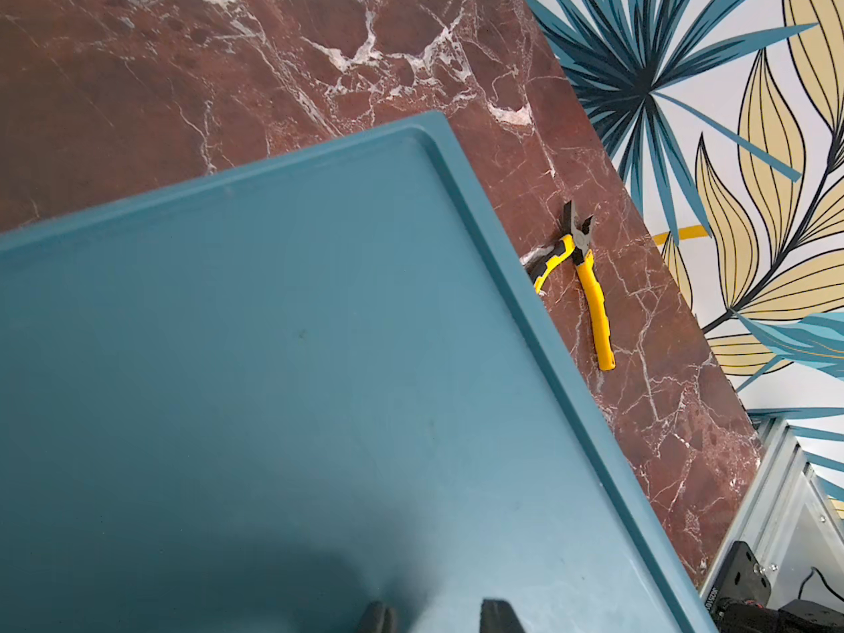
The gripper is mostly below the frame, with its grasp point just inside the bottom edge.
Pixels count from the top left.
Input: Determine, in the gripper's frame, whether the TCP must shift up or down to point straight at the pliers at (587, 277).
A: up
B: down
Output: B
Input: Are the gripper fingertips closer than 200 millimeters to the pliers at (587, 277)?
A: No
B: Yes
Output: A
